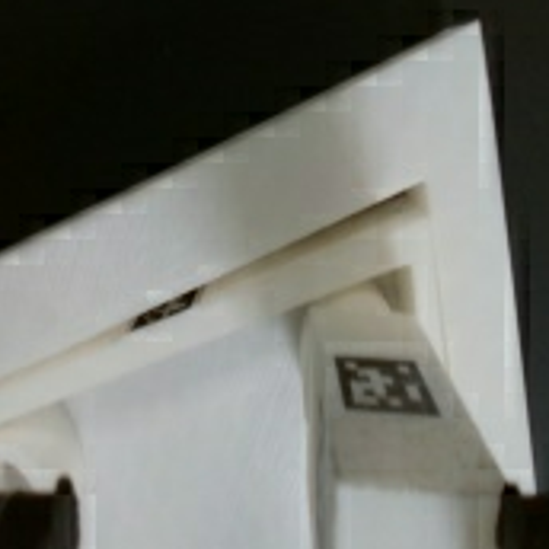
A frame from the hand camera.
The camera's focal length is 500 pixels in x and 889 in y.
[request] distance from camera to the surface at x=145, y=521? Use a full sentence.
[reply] Relative to the camera, the surface at x=145, y=521 sits at a depth of 18.2 cm.
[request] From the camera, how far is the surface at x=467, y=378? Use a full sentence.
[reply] In camera coordinates, the surface at x=467, y=378 has a depth of 14.8 cm.
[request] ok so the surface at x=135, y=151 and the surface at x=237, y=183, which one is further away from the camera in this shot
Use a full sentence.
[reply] Depth comparison of the surface at x=135, y=151 and the surface at x=237, y=183: the farther is the surface at x=135, y=151.
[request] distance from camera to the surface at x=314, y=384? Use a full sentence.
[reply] As far as I can tell, the surface at x=314, y=384 is 13.0 cm from the camera.
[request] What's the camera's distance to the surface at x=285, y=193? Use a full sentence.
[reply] The surface at x=285, y=193 lies at roughly 14.2 cm from the camera.
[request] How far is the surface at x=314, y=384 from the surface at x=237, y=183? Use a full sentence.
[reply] The surface at x=314, y=384 and the surface at x=237, y=183 sit about 3.8 cm from each other.
